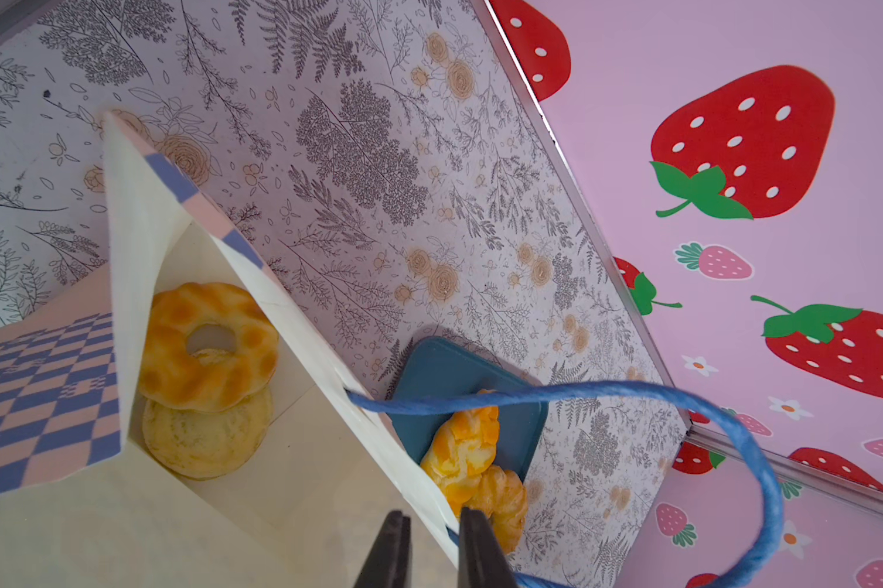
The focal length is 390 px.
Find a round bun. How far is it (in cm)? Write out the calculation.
Position in the image: (182, 381)
Endpoints: (200, 411), (223, 283)
Span in pixels = √((223 − 200)² + (411 − 283)²) = 130 px
Physical span ≈ 9.6 cm
Depth = focal length × physical span ÷ span in pixels = 390 × 9.6 ÷ 130 = 28.8 cm
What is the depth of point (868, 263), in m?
0.417
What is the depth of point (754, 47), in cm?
34.7
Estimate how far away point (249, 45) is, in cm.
33.4
